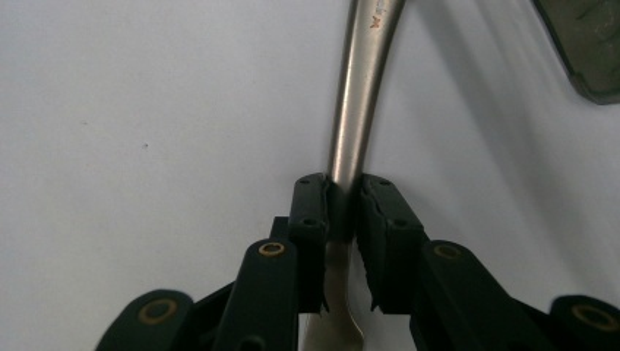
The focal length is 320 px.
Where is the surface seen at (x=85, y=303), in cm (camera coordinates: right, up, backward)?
(-8.2, -4.7, -11.5)

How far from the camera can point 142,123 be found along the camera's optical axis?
10.6 centimetres

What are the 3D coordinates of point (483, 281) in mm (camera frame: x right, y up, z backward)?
(31, -19, -57)

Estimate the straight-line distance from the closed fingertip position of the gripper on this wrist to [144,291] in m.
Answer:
0.077

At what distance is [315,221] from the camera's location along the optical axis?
7.1cm

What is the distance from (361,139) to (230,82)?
0.153ft

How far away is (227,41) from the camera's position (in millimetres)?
102

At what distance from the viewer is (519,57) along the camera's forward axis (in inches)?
3.88

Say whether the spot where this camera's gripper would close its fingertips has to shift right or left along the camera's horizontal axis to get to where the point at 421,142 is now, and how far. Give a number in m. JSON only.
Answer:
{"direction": "right", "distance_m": 0.028}

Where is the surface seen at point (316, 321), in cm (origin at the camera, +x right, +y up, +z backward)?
(0.2, -4.2, -9.2)

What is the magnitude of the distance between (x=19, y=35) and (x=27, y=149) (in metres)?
0.037

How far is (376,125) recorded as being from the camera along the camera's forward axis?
0.334 feet

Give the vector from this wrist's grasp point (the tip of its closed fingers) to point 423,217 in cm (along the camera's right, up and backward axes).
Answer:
(2.9, -0.7, 0.6)

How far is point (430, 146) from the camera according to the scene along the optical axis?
0.339ft

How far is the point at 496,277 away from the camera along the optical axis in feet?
0.355

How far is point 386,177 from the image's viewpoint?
100 millimetres

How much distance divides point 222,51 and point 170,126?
1.19 inches

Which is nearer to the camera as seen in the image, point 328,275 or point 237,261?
point 328,275

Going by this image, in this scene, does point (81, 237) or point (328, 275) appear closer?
point (328, 275)

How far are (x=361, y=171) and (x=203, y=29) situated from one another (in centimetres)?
6.8

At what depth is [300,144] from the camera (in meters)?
0.105

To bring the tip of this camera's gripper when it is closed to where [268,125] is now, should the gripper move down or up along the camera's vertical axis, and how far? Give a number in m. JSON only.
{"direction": "up", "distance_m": 0.023}

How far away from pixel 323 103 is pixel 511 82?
0.195ft

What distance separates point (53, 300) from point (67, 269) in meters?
0.014
